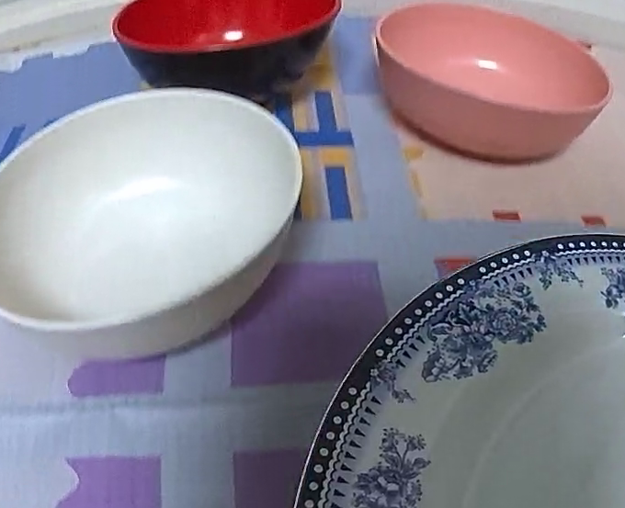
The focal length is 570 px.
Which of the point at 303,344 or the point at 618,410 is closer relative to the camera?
the point at 618,410

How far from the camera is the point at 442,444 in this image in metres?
0.127

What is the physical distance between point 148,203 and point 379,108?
0.495 feet

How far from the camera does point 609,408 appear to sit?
141mm

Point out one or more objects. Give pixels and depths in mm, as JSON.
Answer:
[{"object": "pink bowl", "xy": [490, 75], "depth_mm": 333}, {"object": "white bowl", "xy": [131, 236], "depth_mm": 244}, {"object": "colourful mat", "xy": [7, 457], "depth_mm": 182}]

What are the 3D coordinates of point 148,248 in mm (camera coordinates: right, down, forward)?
(-71, -5, 242)

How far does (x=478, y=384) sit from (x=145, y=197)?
0.173m

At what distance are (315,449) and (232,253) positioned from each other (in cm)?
13.0

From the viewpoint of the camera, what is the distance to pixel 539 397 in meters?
0.142

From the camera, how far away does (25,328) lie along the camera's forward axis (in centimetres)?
16.1

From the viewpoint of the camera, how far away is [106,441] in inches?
7.34

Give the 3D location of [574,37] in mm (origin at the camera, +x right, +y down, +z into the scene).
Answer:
(201, -191, 405)

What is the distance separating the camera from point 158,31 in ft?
1.042

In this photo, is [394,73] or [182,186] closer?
[182,186]

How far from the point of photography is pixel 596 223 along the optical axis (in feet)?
0.894

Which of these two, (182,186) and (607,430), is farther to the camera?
(182,186)

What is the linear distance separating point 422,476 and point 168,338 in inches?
3.79

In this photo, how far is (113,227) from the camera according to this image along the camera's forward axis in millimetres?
244
